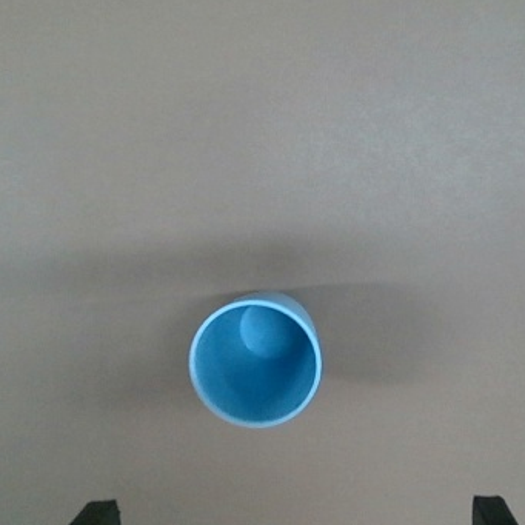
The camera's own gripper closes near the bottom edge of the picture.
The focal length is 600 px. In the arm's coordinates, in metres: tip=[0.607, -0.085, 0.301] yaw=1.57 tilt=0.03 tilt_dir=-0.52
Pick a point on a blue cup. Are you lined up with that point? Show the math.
Blue cup: at (256, 357)
Going straight down, the gripper lands at: (323, 316)
Error right in the picture ≈ -0.052 m
Error up in the picture ≈ -0.031 m
Picture right, in the arm's axes = (cos(yaw), sin(yaw)) = (cos(1.57), sin(1.57)) = (0.001, 1.000)
Picture up, in the arm's axes = (-sin(yaw), cos(yaw)) = (-1.000, 0.001)
Move = error right · picture right + error up · picture up = -0.052 · (0.001, 1.000) + (-0.031) · (-1.000, 0.001) = (0.031, -0.052) m
New position = tip + move = (0.607, -0.085) + (0.031, -0.052) = (0.638, -0.137) m
Length of the move = √(0.031² + (-0.052)²) = 0.061 m
Lined up (within 0.02 m)? 0.061 ≥ 0.02, so no
